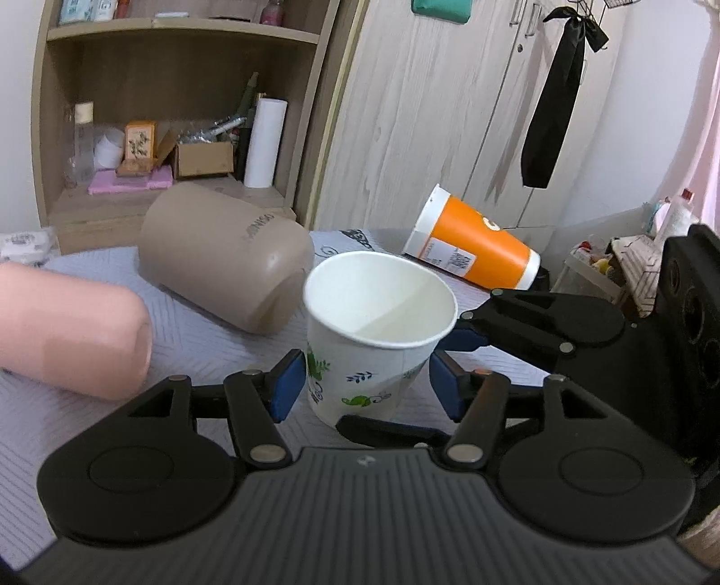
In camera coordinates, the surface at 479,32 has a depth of 52 cm.
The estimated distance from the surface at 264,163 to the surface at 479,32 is 52 cm.
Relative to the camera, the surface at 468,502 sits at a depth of 4 cm.
